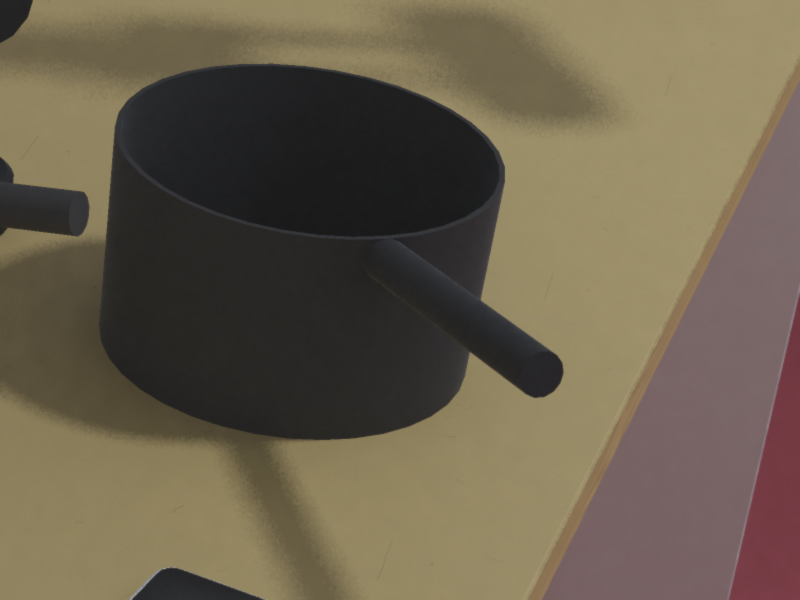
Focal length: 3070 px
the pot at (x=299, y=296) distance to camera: 1.49m
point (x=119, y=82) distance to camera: 1.87m
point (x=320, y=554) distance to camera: 1.44m
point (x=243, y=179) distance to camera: 1.67m
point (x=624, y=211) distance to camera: 1.81m
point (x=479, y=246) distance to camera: 1.54m
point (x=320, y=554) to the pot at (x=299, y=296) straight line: 0.13m
